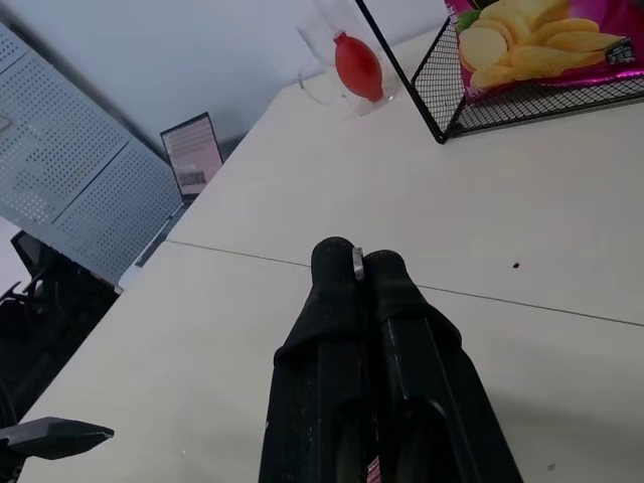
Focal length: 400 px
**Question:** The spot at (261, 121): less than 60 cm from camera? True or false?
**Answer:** false

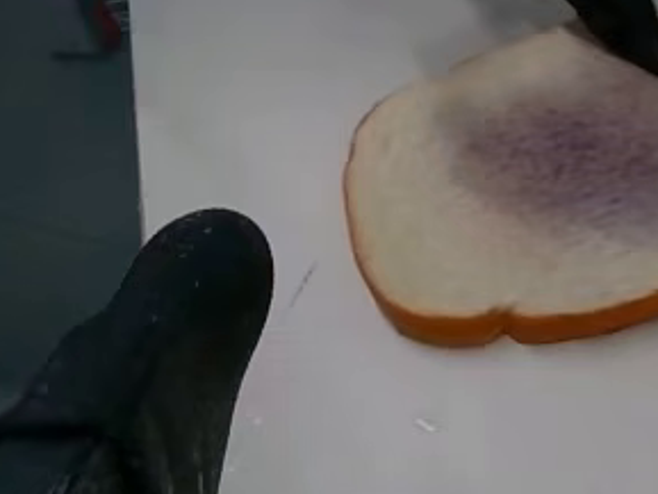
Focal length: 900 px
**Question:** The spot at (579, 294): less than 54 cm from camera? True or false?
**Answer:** true

